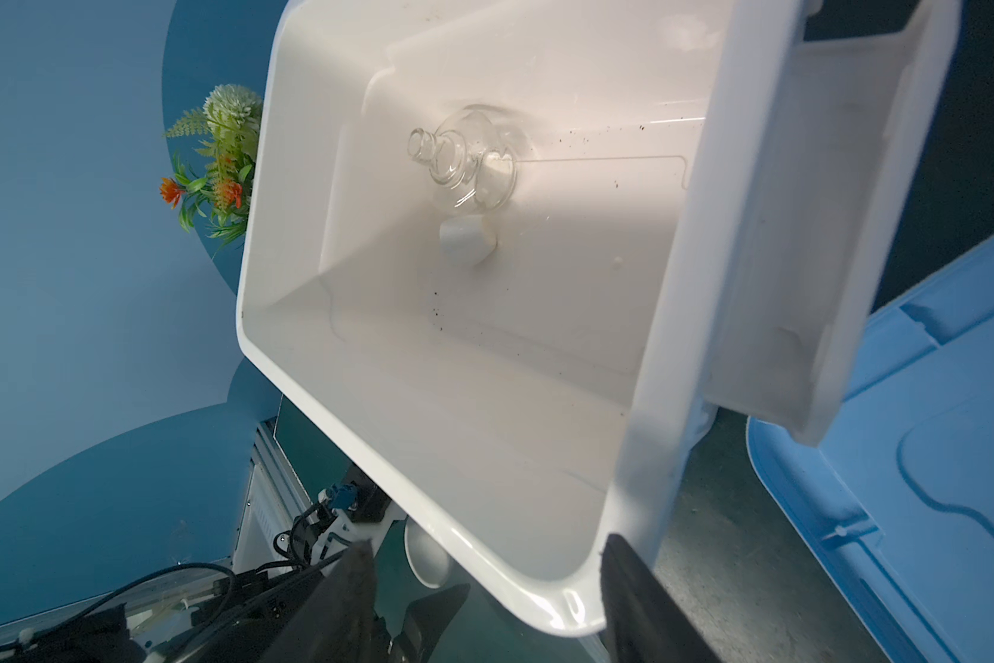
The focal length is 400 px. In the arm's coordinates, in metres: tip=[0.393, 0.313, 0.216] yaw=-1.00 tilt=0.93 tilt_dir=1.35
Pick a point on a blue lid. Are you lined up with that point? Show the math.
Blue lid: pixel (915, 503)
Where the gripper would land if it went straight down: (704, 454)
Offset right in the image ≈ 0.085 m
Offset up in the image ≈ -0.012 m
Image right, in the arm's axes = (cos(yaw), sin(yaw)) = (cos(-1.00), sin(-1.00)) = (0.540, -0.841)
Image up, in the arm's axes = (-sin(yaw), cos(yaw)) = (0.841, 0.540)
Move = offset right × image right + offset up × image up = 0.085 × (0.540, -0.841) + (-0.012) × (0.841, 0.540) = (0.036, -0.078) m
Goal = tip + move = (0.393, 0.313) + (0.036, -0.078) = (0.429, 0.235) m
Distance to move = √(0.036² + (-0.078)²) = 0.086 m
Lined up (within 0.02 m)? 0.086 ≥ 0.02, so no
